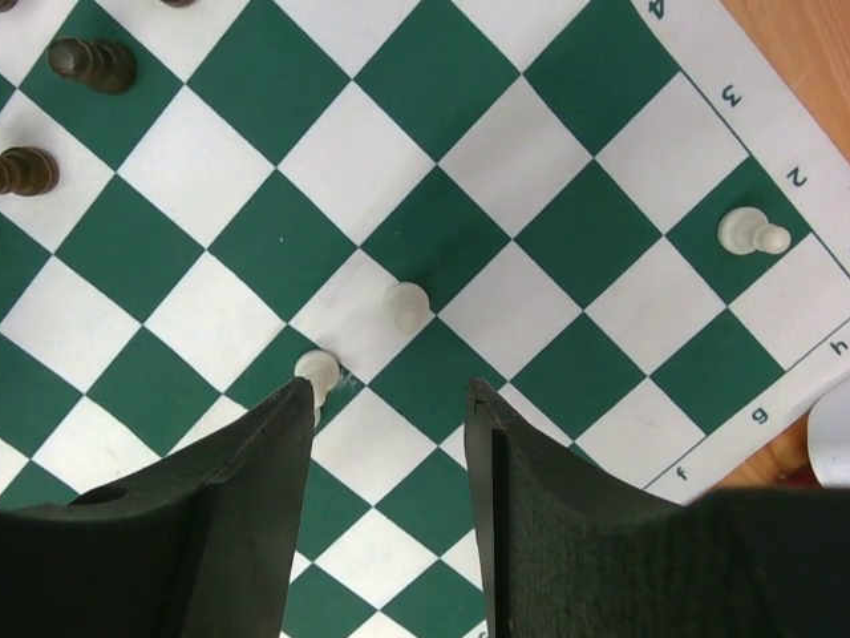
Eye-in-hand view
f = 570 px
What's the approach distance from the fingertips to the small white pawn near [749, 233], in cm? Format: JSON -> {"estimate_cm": 6.0}
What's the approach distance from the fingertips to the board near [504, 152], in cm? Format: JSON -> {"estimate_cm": 7.9}
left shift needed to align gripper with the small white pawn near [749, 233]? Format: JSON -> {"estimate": false}
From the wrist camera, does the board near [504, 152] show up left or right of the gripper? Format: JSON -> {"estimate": "right"}
